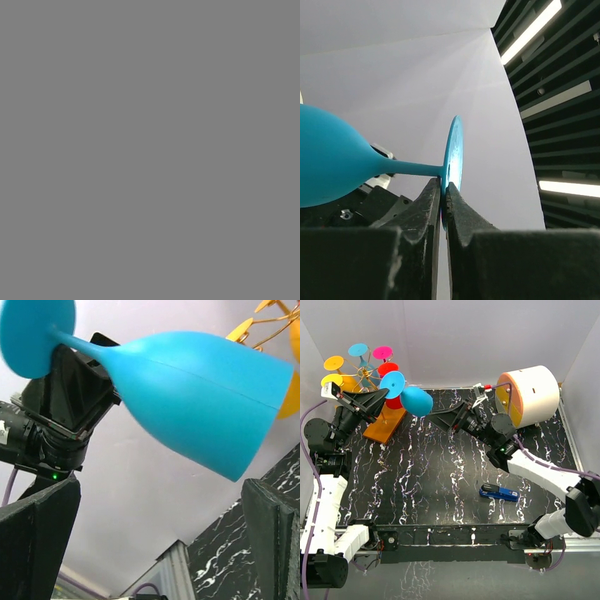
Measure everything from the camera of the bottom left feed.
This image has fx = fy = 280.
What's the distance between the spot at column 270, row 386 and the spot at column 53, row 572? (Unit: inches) About 5.2 inches, straight-line.
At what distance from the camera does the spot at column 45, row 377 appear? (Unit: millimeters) It's 236 millimeters away.
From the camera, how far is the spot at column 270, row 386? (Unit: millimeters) About 134 millimeters from the camera.
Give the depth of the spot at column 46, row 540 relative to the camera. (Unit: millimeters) Around 110 millimeters.
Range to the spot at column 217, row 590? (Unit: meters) I'd say 0.565 meters.
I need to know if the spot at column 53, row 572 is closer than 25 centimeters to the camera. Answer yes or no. Yes
